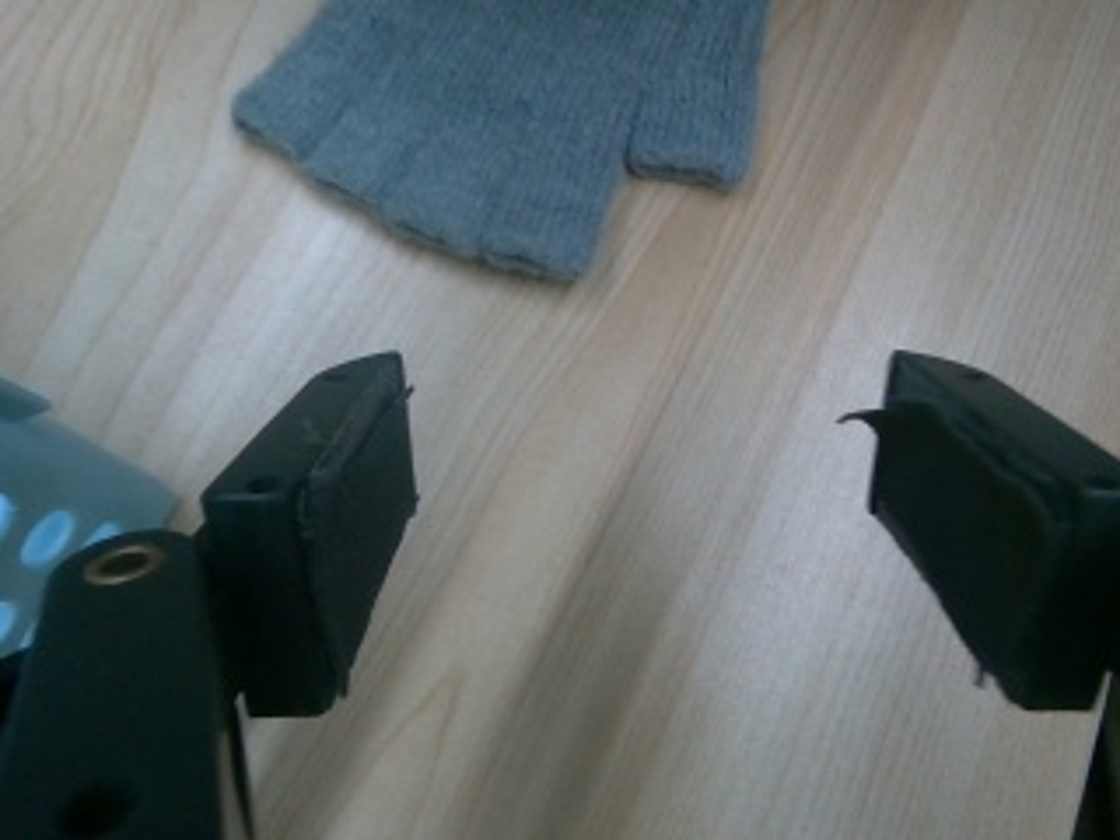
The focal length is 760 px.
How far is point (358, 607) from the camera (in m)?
0.084
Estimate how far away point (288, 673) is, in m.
0.076
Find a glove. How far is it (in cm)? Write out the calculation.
Location: (463, 110)
Edge pixels: (264, 140), (747, 140)
Size in the image = 747 - 264 = 483 px
Actual size ~ 11.3 cm
Distance from the camera = focal length * actual size / size in the image = 760 * 11.3 / 483 = 17.8 cm
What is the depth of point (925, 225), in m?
0.187
